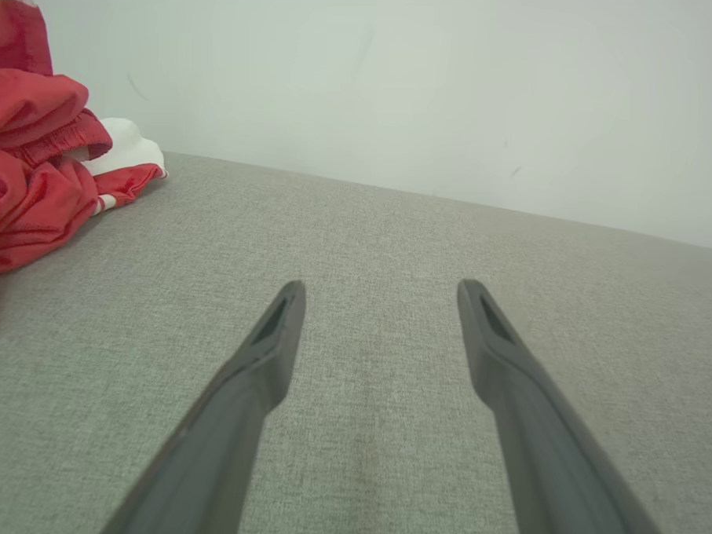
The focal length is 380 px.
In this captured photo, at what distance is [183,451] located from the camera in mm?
62

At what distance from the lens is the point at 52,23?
1.768 feet

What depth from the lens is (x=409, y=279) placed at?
0.915ft

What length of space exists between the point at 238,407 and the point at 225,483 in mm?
13

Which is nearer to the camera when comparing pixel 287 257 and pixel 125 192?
pixel 287 257

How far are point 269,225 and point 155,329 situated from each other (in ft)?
0.419

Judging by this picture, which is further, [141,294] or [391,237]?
[391,237]

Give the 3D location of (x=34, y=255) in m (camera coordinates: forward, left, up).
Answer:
(0.247, 0.199, 0.007)

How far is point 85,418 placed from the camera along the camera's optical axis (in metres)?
0.175

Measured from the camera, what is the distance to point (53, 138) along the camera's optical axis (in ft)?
0.863

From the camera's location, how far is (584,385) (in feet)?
0.727

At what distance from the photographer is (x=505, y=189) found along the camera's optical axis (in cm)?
62.2

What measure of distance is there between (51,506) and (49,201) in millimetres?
177

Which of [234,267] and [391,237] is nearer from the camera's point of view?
[234,267]

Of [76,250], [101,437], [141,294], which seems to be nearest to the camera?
[101,437]

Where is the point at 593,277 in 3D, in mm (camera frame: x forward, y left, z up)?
(324, -208, -9)

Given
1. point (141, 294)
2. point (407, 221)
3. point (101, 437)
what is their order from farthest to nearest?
point (407, 221)
point (141, 294)
point (101, 437)

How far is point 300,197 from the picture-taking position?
376mm

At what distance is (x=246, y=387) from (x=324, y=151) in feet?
1.873

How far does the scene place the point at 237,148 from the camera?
24.16 inches

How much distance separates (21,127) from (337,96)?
40.6 cm

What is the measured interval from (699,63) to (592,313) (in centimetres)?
50.6

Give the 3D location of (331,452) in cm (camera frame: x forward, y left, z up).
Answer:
(17.4, 1.0, -8.5)
